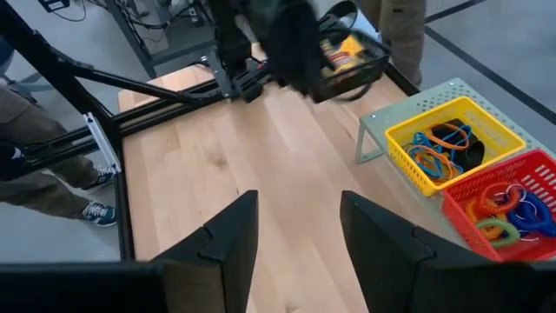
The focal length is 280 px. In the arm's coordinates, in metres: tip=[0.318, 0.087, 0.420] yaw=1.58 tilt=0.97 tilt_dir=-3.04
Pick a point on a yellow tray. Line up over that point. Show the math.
Yellow tray: pixel (502, 143)
Where the gripper would land: below the picture
Gap right in the picture ≈ 0.286 m
Gap up in the picture ≈ 0.201 m
Picture right, in the arm's axes = (cos(yaw), sin(yaw)) = (cos(1.58), sin(1.58)) = (-0.009, 1.000)
Picture up, in the arm's axes = (-sin(yaw), cos(yaw)) = (-1.000, -0.009)
Move = gap right · picture right + gap up · picture up = 0.286 · (-0.009, 1.000) + 0.201 · (-1.000, -0.009) = (-0.204, 0.284) m
Target = tip + move = (0.318, 0.087) + (-0.204, 0.284) = (0.114, 0.371) m
Distance to move = √((-0.204)² + 0.284²) = 0.350 m
Lined up before moving (within 0.02 m)? 0.350 ≥ 0.02, so no
